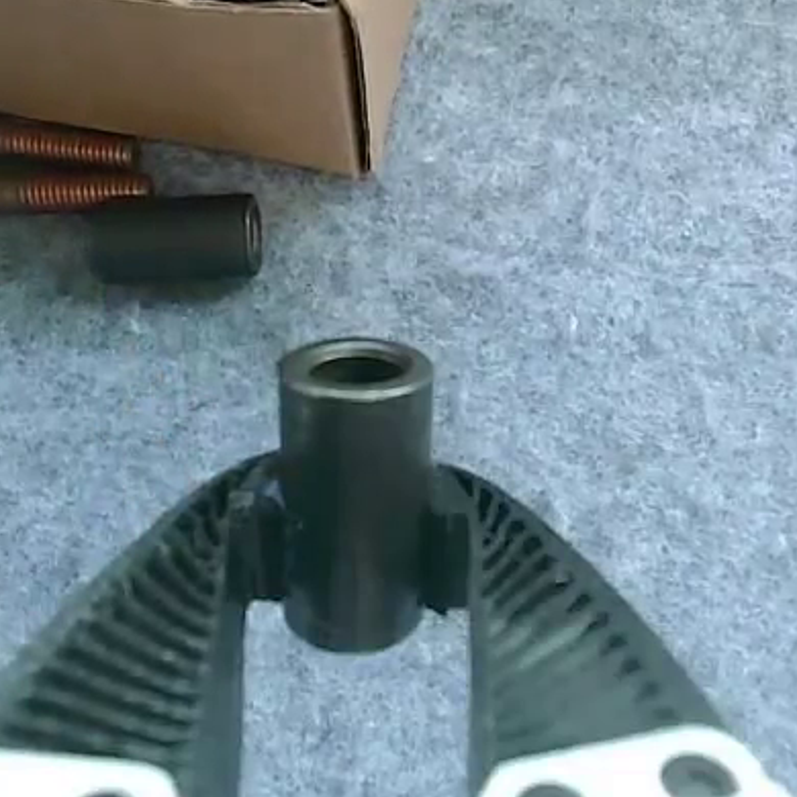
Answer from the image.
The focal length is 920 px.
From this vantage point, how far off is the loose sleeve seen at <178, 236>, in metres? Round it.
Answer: 0.19 metres
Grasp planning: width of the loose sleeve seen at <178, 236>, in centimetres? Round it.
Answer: 2 centimetres
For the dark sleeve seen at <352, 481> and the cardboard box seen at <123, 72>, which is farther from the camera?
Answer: The cardboard box
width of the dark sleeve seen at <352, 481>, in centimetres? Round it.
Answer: 2 centimetres
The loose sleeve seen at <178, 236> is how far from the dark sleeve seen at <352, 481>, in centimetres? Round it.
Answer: 10 centimetres
